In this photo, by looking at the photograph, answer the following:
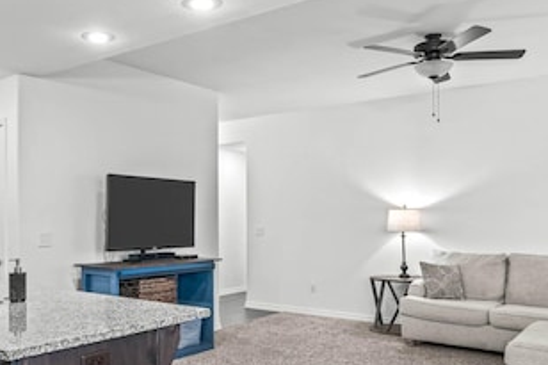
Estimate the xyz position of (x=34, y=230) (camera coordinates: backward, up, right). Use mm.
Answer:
(-4171, -382, -1910)

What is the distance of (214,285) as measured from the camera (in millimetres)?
5539

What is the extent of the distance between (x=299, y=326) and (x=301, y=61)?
9.99ft

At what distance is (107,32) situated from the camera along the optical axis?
3417 mm

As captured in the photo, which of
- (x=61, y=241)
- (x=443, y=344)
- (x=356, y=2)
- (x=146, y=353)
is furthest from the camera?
(x=443, y=344)

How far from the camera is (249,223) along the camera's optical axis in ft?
26.0

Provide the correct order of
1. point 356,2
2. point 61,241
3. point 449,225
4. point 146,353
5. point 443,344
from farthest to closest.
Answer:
point 449,225 → point 443,344 → point 61,241 → point 356,2 → point 146,353

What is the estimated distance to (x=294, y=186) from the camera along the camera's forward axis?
7575 mm

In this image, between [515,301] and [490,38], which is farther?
[515,301]

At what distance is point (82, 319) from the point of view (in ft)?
6.23

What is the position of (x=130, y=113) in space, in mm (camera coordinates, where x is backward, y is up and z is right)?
(-5118, 651, -1364)

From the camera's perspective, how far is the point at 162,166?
5.42 metres

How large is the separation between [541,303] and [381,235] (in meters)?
1.92

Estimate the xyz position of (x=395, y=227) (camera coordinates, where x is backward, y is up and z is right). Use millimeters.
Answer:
(-6400, -509, 1319)

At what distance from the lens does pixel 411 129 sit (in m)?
6.81

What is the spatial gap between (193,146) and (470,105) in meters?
3.08

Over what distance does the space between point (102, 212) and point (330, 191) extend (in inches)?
133

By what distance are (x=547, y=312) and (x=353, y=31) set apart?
2.96m

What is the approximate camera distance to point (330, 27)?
4.17 meters

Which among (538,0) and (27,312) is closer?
(27,312)

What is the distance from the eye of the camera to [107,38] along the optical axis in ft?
11.6

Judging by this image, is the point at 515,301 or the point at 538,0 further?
the point at 515,301

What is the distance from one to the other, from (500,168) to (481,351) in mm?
1992
